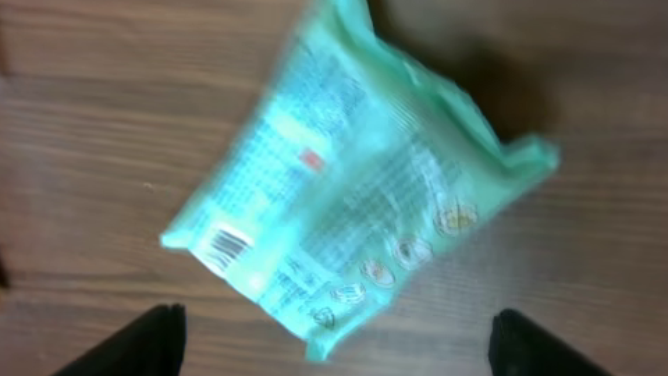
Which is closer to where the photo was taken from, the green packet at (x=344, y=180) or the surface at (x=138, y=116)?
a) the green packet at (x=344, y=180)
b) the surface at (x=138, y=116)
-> a) the green packet at (x=344, y=180)
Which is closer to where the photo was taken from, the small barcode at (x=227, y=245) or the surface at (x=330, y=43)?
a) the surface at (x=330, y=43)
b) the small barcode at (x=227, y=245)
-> a) the surface at (x=330, y=43)
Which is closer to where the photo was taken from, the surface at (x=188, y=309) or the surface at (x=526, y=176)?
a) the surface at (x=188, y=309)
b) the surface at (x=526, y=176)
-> b) the surface at (x=526, y=176)
